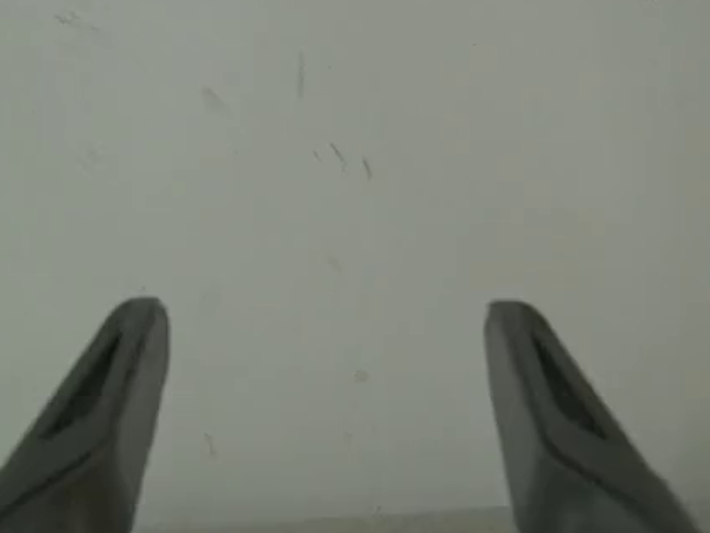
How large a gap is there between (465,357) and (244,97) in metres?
0.232

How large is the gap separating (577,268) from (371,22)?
0.683ft

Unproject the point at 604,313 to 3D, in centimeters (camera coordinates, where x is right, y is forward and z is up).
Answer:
(16.4, 56.2, -3.0)

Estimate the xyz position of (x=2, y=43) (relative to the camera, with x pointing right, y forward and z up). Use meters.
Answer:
(-0.240, 0.552, 0.152)

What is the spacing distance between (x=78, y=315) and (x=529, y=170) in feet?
1.109

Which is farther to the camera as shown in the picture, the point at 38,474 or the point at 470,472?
the point at 470,472

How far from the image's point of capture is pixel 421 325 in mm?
581

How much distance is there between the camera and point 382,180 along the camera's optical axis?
1.805 feet

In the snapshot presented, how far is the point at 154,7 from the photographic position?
532 millimetres

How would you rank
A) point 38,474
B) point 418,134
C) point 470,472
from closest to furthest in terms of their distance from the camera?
1. point 38,474
2. point 418,134
3. point 470,472

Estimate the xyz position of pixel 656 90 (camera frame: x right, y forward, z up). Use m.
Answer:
(0.184, 0.511, 0.108)

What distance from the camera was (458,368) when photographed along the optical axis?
1.929 feet

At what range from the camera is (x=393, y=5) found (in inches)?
20.19

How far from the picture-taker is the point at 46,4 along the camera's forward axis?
54.0 cm

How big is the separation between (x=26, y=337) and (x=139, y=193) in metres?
0.150

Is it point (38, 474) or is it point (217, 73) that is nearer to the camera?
point (38, 474)

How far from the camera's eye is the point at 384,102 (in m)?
0.533

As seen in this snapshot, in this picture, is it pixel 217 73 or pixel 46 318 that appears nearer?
pixel 217 73

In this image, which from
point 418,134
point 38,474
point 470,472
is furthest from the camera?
point 470,472

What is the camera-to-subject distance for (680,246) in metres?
0.541

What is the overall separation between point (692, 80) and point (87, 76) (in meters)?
0.388

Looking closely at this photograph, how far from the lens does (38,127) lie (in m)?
0.568

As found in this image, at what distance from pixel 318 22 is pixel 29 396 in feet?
1.183
